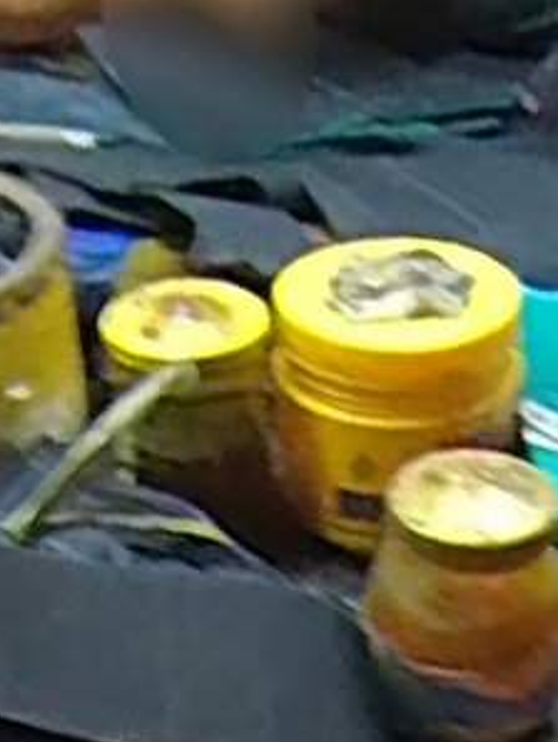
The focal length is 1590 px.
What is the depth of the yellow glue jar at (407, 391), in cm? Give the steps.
Edge pixels: (369, 239), (369, 555)
Actual span: about 12.4 cm
Apparent span = 555 - 239 = 316 px
Depth = focal length * actual span / apparent span = 1590 * 12.4 / 316 = 62.4 cm
